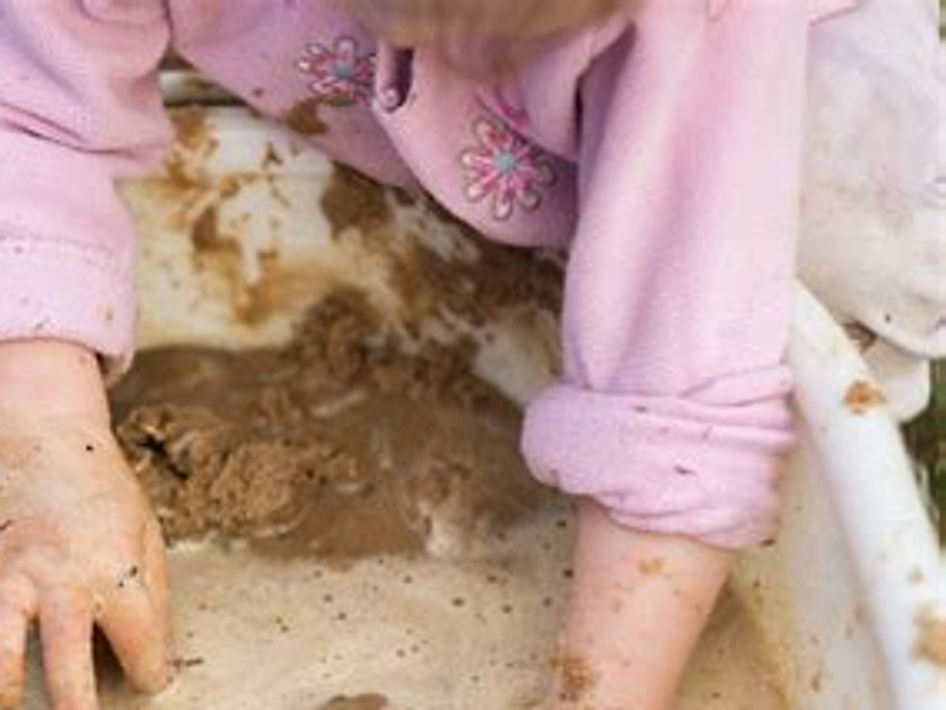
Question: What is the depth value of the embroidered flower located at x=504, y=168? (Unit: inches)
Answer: about 38.4 inches

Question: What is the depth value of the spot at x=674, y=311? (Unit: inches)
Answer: about 35.7 inches

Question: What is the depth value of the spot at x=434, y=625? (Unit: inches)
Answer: about 38.5 inches

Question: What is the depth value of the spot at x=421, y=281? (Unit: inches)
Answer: about 41.4 inches

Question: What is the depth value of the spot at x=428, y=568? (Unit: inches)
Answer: about 39.1 inches

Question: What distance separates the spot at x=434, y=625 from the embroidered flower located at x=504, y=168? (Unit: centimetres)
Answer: about 13.1 centimetres

